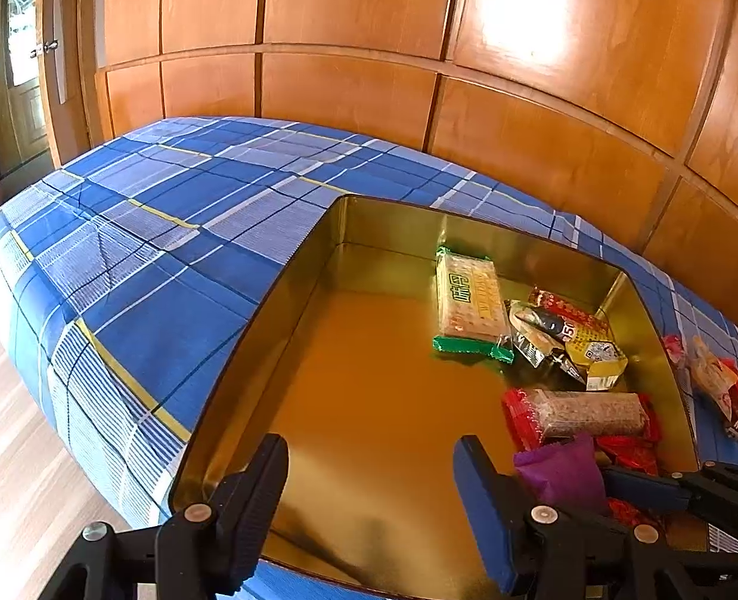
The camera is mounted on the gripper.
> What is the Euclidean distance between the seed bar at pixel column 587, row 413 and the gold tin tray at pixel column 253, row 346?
207 millimetres or so.
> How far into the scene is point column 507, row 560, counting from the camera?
Roughly 58 millimetres from the viewpoint.
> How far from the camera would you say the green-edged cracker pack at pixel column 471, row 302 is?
Its depth is about 262 millimetres.
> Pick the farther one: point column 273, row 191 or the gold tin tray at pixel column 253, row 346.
It's point column 273, row 191.
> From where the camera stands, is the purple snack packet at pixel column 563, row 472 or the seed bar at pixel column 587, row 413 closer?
It looks like the purple snack packet is nearer.
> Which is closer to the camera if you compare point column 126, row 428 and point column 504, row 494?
Should be point column 504, row 494.
